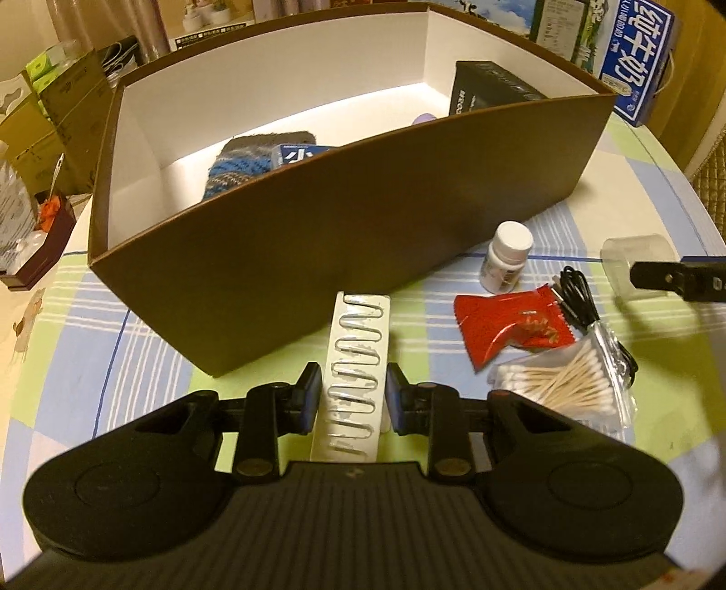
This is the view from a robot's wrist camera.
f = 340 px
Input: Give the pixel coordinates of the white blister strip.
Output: (358, 363)
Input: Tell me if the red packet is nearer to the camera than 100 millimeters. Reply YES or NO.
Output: NO
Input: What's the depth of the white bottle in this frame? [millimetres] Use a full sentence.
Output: By my estimate, the white bottle is 192 millimeters from the camera.
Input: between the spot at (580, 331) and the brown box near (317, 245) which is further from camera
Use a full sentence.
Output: Seen from the camera, of the spot at (580, 331) and the brown box near (317, 245) the further one is the spot at (580, 331).
